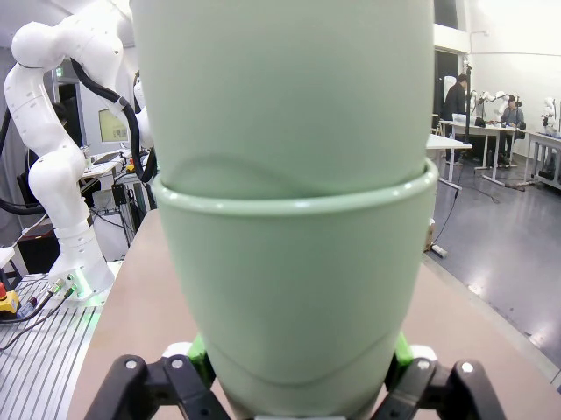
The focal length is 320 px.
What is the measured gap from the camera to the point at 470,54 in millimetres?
5315

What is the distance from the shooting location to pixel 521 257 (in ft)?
6.874

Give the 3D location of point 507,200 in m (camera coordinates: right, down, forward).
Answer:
(2.854, -0.249, 3.260)

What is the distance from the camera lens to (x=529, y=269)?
1934mm

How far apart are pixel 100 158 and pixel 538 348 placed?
3806 millimetres

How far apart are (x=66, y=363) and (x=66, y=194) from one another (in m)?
0.395

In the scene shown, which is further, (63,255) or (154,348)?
(63,255)

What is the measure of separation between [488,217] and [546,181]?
2117mm

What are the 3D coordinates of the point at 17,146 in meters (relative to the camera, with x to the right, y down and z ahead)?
(-3.606, -1.018, 3.171)

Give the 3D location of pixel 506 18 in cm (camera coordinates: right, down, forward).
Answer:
(419.1, -375.3, 386.7)

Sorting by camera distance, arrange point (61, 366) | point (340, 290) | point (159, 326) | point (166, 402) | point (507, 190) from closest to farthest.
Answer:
1. point (340, 290)
2. point (166, 402)
3. point (159, 326)
4. point (61, 366)
5. point (507, 190)

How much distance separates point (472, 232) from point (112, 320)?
2.989m

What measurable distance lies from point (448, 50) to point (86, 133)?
756.3 cm

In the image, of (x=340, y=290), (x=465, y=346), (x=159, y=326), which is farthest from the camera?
(x=159, y=326)

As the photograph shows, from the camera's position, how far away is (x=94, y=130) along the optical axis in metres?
4.979

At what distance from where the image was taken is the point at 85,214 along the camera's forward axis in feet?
2.375

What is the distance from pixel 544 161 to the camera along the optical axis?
3823mm

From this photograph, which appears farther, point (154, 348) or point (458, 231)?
point (458, 231)

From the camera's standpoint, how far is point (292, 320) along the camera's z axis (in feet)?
0.220

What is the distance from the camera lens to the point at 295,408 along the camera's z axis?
0.275 feet

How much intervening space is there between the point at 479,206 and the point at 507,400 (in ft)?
11.775

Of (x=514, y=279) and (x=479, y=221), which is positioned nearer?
(x=514, y=279)

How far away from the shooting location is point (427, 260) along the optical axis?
2256 mm
